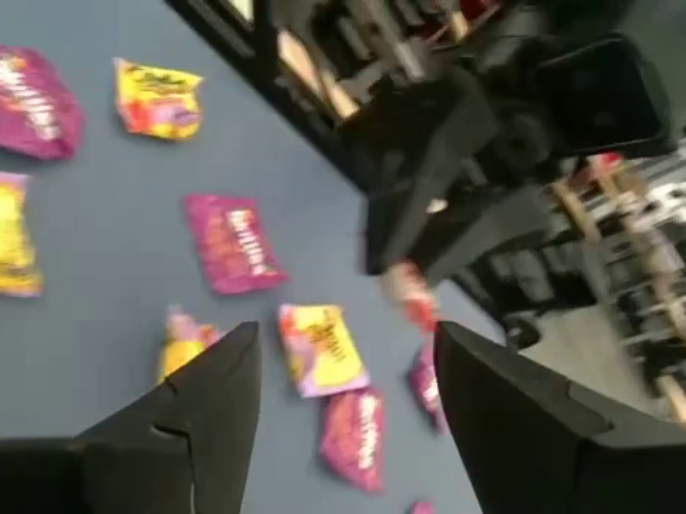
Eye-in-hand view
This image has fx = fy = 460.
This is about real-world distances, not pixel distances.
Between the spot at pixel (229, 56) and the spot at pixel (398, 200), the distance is 0.363 m.
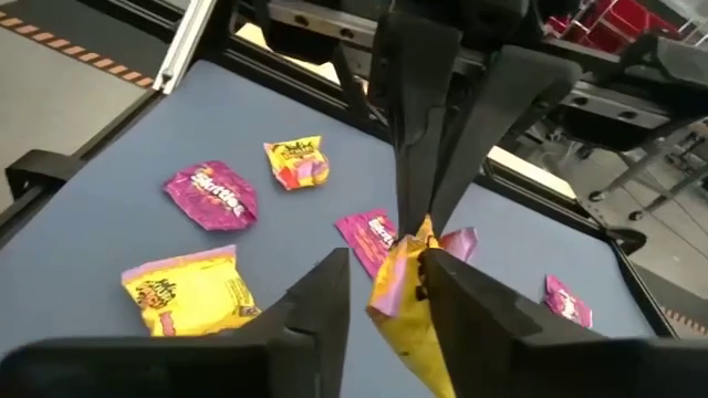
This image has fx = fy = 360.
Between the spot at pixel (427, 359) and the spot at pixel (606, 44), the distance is 5.007 m.
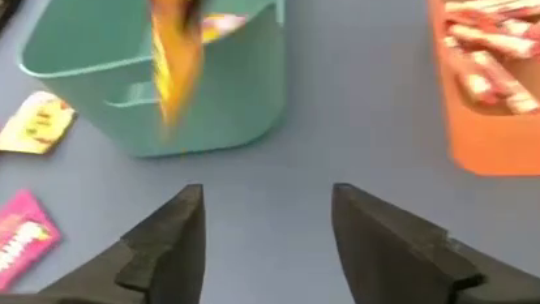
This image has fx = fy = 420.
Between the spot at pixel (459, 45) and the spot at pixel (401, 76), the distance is 0.048 m.
